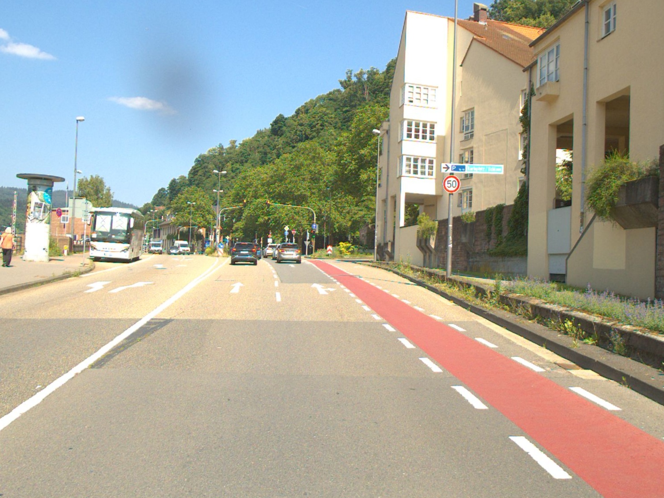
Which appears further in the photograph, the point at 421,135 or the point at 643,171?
the point at 421,135

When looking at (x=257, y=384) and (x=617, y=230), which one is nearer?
(x=257, y=384)

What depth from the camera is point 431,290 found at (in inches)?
913

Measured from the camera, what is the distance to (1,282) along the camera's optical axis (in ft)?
71.1

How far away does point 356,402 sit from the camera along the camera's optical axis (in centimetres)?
695

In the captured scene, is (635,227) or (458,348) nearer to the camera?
(458,348)

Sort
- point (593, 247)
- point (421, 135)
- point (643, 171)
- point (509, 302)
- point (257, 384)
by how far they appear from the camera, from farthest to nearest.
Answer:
point (421, 135) → point (593, 247) → point (643, 171) → point (509, 302) → point (257, 384)

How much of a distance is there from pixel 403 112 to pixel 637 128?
35399mm

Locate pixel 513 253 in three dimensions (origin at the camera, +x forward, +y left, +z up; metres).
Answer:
(30.85, -7.72, -0.18)

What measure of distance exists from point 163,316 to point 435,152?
1759 inches

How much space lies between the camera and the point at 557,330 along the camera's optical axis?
37.6 feet

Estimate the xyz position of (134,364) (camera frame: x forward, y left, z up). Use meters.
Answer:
(8.73, 2.42, -1.36)

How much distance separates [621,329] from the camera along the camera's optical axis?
9358 millimetres

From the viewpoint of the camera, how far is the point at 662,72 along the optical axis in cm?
2003

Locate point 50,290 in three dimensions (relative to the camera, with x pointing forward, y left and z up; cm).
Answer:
(2165, 860, -120)

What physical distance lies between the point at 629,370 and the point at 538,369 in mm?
1101

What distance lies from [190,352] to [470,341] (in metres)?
4.33

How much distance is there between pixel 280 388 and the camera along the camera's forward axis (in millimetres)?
7503

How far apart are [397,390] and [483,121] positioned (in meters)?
44.9

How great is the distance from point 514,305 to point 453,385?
24.8 feet

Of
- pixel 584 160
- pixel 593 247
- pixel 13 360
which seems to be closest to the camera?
pixel 13 360

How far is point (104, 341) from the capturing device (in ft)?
35.1

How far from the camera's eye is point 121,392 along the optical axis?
7.18 meters
